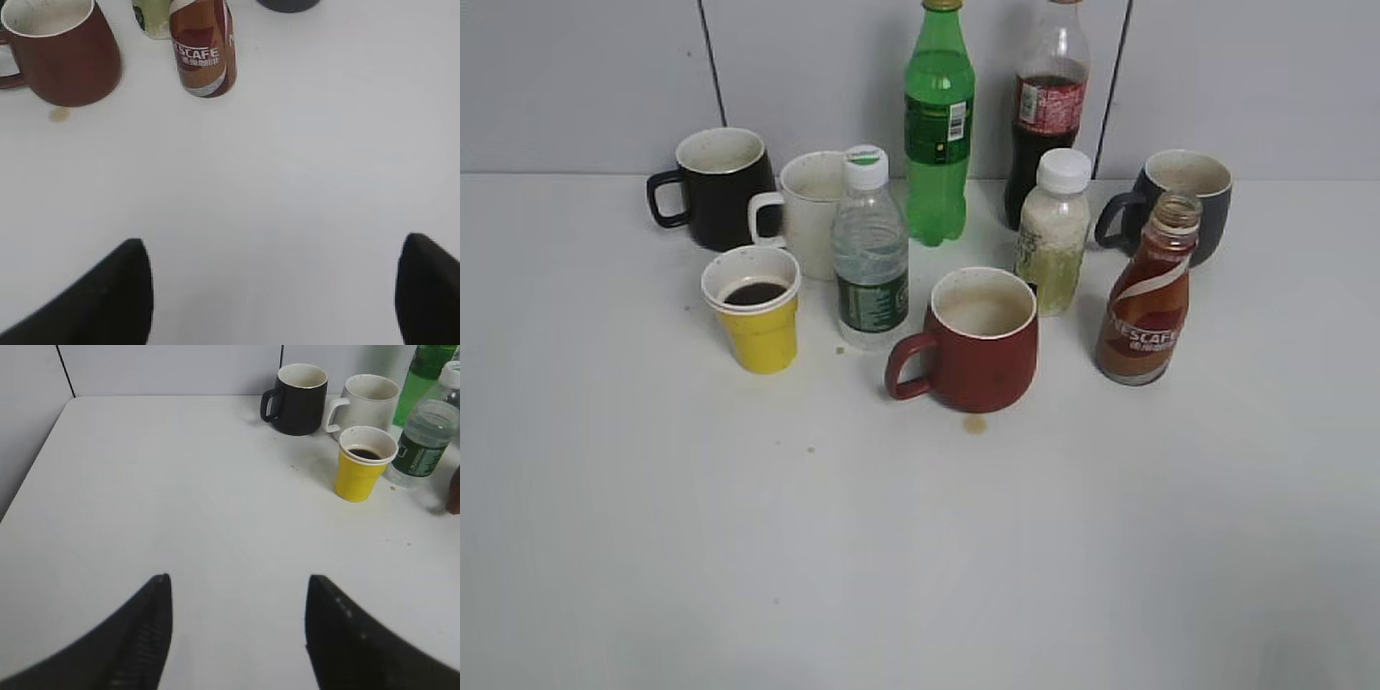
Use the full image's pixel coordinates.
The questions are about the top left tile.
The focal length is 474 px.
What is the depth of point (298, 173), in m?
0.41
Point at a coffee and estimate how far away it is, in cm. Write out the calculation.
Pixel: (201, 33)
Edge pixels: (169, 31), (232, 25)
Apparent span = sqrt((232 - 169)**2 + (31 - 25)**2) = 63 px
Physical span ~ 5.4 cm
Distance = focal length * physical span / apparent span = 474 * 5.4 / 63 = 40.6 cm
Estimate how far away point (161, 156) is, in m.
0.42
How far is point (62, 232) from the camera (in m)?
0.38
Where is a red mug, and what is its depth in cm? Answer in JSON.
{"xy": [52, 43], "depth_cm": 39.2}
